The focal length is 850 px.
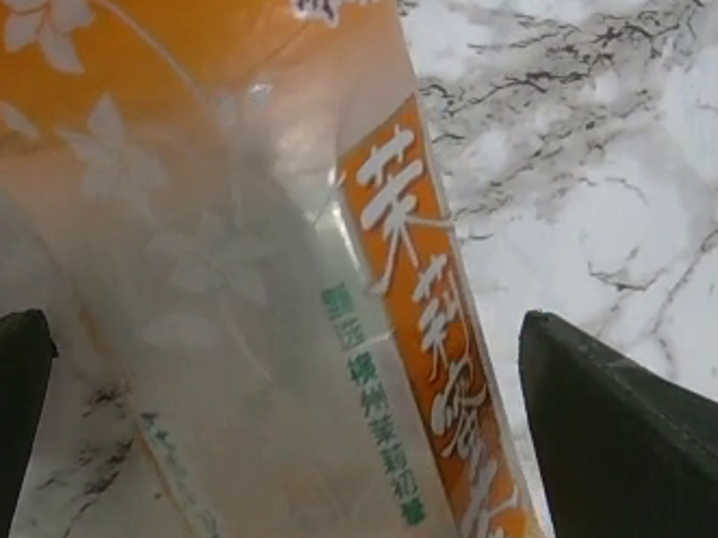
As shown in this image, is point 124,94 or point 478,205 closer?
point 124,94

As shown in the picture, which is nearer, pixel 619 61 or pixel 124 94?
pixel 124 94

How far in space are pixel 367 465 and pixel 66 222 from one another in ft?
0.170

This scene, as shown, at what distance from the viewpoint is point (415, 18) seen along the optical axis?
0.183 m

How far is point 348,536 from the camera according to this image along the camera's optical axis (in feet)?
0.400

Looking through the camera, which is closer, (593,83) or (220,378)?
(220,378)

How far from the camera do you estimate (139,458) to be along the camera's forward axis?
170mm

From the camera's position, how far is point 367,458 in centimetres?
11.8

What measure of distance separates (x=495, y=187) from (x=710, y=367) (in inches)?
4.63

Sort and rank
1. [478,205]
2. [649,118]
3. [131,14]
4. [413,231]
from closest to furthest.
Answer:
[131,14]
[413,231]
[478,205]
[649,118]

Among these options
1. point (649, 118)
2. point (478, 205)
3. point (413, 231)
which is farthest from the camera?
point (649, 118)

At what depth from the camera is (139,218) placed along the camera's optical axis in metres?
0.104

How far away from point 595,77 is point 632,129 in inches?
0.85

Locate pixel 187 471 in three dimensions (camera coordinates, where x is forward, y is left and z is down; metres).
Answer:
(0.120, 0.024, 0.028)

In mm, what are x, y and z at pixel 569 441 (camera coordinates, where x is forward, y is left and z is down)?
(126, -30, 25)

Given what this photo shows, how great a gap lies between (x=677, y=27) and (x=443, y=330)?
15.3cm

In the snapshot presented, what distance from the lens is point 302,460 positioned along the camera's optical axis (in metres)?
0.117

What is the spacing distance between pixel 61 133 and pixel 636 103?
174mm

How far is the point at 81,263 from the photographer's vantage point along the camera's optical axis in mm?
109

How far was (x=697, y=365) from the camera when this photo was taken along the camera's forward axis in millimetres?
274

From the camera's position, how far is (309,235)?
10.5 centimetres

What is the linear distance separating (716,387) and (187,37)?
241mm

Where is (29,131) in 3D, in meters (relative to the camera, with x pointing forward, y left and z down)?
(0.100, 0.040, -0.017)
